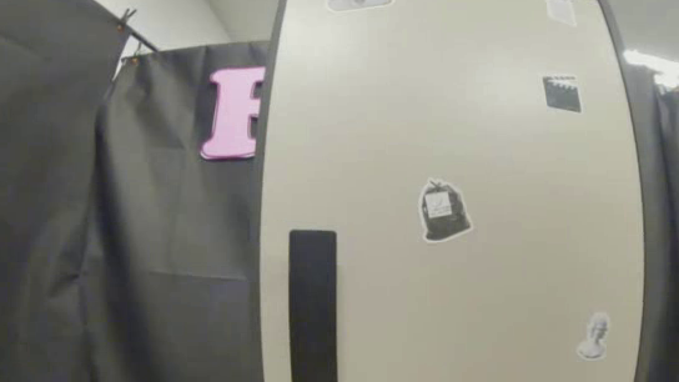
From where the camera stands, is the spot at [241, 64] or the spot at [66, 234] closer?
The spot at [66, 234].

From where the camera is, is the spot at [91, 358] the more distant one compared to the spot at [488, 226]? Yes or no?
Yes.

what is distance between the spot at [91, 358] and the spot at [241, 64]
115 cm.

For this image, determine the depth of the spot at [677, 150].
96 cm.

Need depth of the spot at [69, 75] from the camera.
99 cm.

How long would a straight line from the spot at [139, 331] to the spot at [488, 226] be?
102 cm.

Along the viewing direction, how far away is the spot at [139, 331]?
95 cm.

